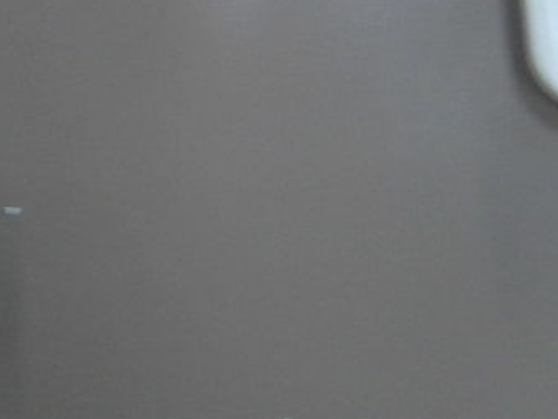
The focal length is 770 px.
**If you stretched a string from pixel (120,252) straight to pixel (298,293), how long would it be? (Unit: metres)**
Around 0.079 metres, point to point.

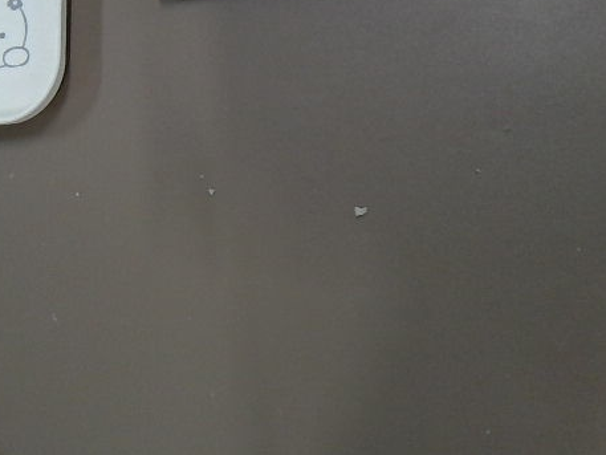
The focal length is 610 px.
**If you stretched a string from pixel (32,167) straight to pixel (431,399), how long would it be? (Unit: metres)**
Around 0.247 metres, point to point.

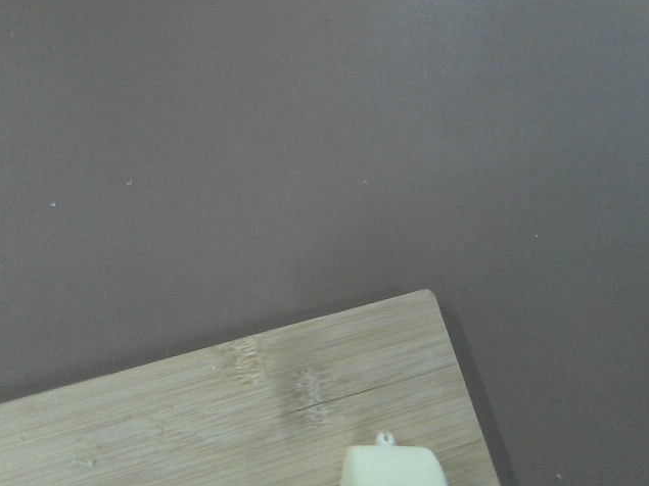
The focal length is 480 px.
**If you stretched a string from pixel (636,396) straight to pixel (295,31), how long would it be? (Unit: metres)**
Around 0.251 metres, point to point.

